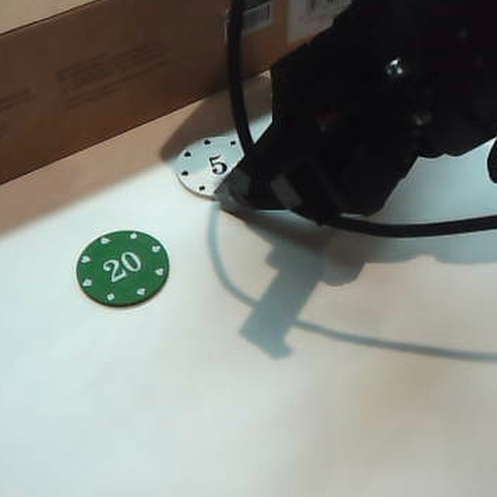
If a laser pointer's dot moved from the green chip @ (122, 271) to the white chip @ (208, 164) on a screen displaying this picture, would it travel left or right?
[1] right
[2] left
Answer: 1
If the photo were rotated 90 degrees clockwise, which would be further left: the green chip @ (122, 271) or the white chip @ (208, 164)?
[1] the white chip
[2] the green chip
Answer: 2
Scanning this photo from bottom to top, which of the white chip @ (208, 164) or the green chip @ (122, 271) do you reach last?
[1] the white chip
[2] the green chip
Answer: 1
If the white chip @ (208, 164) and the green chip @ (122, 271) were packed in a box in reverse order from how the photo shows them, which side would the white chip @ (208, 164) be on, left or right?
[1] right
[2] left
Answer: 2
Which direction, right or left, would a camera pan that heads away from the box @ (17, 83)?
[1] right
[2] left
Answer: 1
